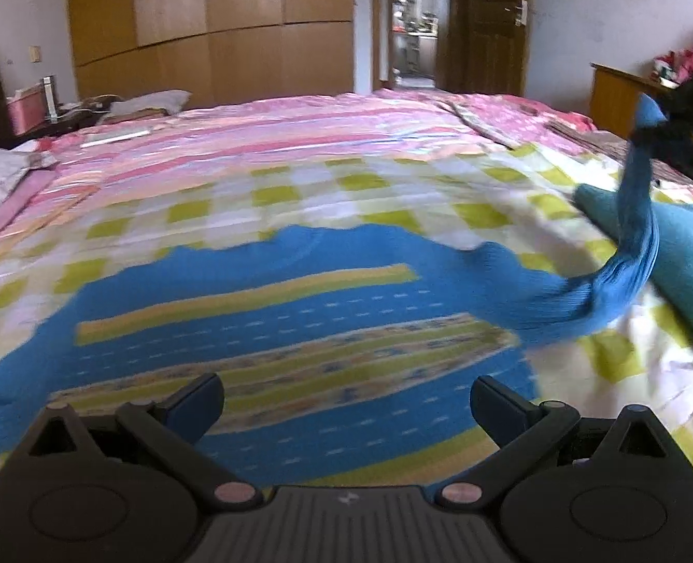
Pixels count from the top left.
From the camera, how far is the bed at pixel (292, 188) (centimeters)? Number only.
48.0
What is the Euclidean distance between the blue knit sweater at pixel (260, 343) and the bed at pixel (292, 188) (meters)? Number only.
0.274
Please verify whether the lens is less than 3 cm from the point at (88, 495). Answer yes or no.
No.
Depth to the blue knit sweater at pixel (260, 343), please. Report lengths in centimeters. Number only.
25.8
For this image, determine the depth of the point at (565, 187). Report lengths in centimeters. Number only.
49.5
